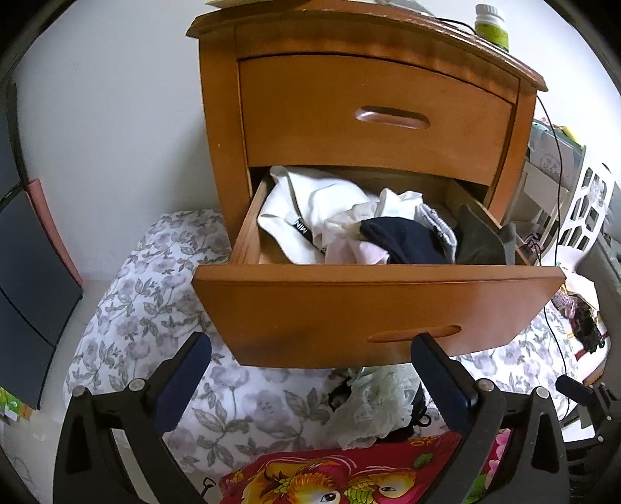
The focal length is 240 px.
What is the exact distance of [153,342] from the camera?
387 millimetres

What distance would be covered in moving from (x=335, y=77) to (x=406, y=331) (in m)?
0.282

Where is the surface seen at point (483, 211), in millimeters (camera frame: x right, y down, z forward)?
(279, -88, 301)

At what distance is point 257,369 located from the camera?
0.366m

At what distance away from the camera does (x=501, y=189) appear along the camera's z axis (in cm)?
27.8

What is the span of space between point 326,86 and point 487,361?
0.534m

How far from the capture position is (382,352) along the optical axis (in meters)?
0.226

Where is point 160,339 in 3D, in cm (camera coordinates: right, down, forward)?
(-30.0, 14.6, 39.4)

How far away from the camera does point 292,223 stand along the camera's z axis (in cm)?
28.5

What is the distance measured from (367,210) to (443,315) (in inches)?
5.15

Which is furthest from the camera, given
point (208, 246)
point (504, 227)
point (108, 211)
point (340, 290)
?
point (108, 211)

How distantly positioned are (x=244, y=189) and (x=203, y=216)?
1.542ft

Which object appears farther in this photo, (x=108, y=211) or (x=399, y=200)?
(x=108, y=211)

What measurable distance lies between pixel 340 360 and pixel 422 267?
136 mm

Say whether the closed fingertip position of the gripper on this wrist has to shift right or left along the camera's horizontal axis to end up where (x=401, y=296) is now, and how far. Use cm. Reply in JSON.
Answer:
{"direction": "right", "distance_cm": 6.7}

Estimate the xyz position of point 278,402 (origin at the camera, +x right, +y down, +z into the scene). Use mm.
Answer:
(-49, 212, 327)

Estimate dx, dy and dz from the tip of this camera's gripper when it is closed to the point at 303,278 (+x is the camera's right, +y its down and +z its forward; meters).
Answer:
(-0.004, -0.027, 0.022)

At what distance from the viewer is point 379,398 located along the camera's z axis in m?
0.268

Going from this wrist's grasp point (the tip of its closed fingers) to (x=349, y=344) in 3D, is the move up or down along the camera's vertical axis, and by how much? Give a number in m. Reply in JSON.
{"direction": "down", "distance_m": 0.038}

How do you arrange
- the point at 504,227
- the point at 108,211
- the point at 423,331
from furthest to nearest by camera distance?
the point at 108,211
the point at 504,227
the point at 423,331

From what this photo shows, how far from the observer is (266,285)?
0.153 metres

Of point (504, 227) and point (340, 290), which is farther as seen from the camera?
point (504, 227)

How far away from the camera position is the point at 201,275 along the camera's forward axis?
0.155 meters

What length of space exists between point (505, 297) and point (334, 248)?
0.604ft

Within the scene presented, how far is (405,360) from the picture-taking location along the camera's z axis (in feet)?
0.805

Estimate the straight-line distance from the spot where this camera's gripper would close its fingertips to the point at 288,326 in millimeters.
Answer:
62
